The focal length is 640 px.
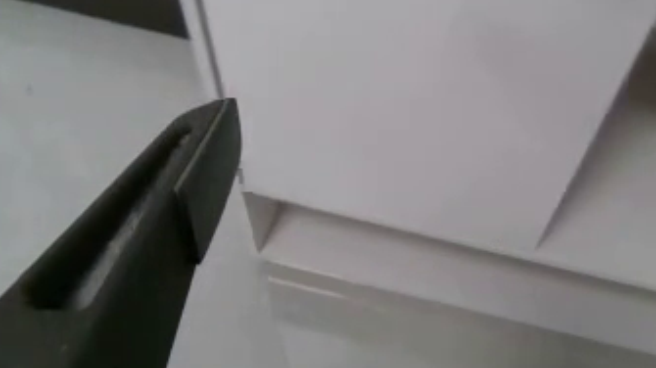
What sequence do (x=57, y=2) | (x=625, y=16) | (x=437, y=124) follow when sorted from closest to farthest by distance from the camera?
(x=625, y=16) → (x=437, y=124) → (x=57, y=2)

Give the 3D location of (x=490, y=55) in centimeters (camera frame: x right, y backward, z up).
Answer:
(9.3, -35.6, 7.4)

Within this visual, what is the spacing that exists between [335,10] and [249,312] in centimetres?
39.3

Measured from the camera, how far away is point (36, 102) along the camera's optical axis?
0.820 meters

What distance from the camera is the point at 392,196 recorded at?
511mm

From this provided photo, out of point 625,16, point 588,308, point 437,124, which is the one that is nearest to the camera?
point 625,16

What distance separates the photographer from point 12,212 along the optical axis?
745 millimetres

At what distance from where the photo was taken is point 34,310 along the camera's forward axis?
8.7 cm

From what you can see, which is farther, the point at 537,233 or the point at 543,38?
the point at 537,233

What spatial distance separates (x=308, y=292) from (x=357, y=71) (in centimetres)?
33.6

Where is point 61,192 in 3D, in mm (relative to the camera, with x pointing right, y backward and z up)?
(-286, -755, -8)

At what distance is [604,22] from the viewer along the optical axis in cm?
31.3

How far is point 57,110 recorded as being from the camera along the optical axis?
81.2 cm

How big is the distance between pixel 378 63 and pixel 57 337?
32.6 cm

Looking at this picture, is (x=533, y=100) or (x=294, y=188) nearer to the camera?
(x=533, y=100)

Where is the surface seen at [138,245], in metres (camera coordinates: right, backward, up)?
(-0.026, -0.096, -0.009)

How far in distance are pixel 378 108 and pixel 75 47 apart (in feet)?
1.877

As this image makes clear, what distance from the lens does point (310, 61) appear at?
405 mm

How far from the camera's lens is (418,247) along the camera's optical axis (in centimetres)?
66.9

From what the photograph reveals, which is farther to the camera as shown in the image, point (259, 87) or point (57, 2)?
point (57, 2)

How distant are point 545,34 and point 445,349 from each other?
0.399 metres

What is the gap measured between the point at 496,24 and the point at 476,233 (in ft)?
0.757

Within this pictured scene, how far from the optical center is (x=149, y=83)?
0.828 meters
